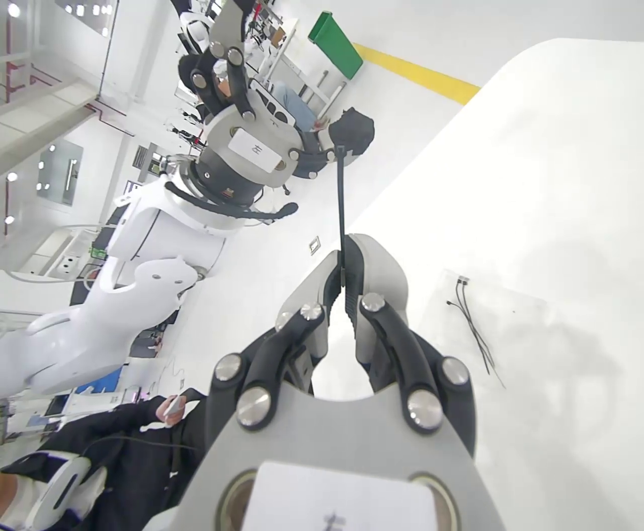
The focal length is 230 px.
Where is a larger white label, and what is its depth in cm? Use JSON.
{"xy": [341, 503], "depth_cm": 4.3}
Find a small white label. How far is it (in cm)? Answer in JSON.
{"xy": [253, 149], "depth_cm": 18.1}
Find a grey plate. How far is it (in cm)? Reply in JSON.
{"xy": [224, 129], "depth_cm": 16.6}
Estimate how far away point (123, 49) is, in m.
4.382
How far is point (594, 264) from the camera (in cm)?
20.1
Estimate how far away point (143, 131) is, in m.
5.037
